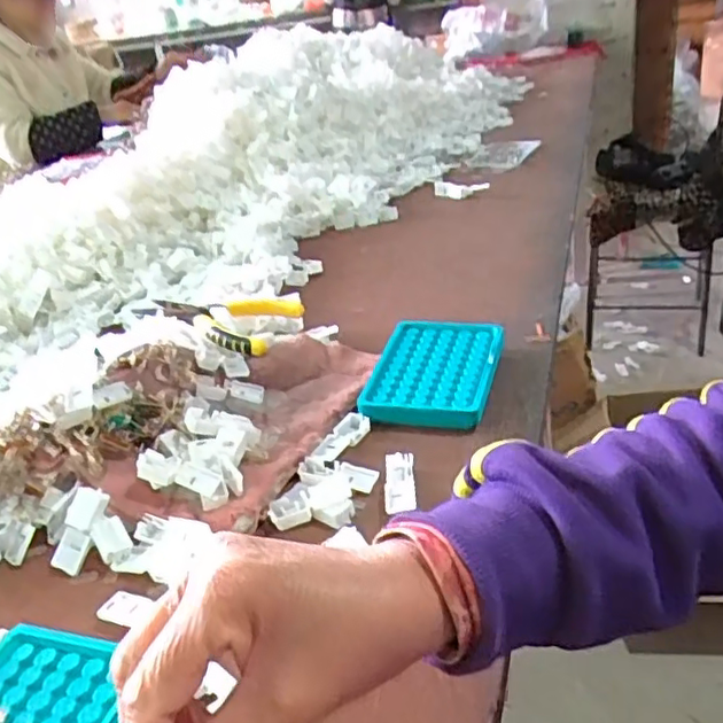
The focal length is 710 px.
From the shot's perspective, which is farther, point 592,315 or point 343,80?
point 592,315

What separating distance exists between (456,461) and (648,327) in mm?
1804

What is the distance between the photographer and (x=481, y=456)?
0.322 m

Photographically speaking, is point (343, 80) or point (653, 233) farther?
point (653, 233)

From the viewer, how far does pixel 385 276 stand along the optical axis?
0.811m

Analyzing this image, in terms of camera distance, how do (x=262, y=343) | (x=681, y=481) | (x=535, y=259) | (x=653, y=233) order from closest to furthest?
(x=681, y=481) < (x=262, y=343) < (x=535, y=259) < (x=653, y=233)

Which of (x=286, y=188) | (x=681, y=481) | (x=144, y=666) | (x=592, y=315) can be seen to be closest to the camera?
(x=144, y=666)

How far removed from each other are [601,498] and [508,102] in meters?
1.447

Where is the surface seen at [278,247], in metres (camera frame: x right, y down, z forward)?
(-0.104, -0.143, 0.888)

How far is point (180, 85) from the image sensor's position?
124.1 cm

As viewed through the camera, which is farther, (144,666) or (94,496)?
(94,496)

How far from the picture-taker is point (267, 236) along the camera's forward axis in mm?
897

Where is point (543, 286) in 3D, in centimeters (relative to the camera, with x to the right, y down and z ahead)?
(19.8, -8.2, 77.1)

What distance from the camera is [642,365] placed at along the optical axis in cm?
191.1

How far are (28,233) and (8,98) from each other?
1.107 metres

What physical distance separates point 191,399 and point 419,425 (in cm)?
18.1

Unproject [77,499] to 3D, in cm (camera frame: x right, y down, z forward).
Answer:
(-18.8, 9.1, 46.8)

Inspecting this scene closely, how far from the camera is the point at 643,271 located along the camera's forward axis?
7.897 feet

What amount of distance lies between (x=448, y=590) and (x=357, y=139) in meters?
0.999

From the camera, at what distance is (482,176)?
111.7 cm

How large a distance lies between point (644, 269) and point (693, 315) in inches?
20.88

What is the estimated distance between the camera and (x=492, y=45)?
2.074m

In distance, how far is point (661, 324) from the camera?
6.956ft
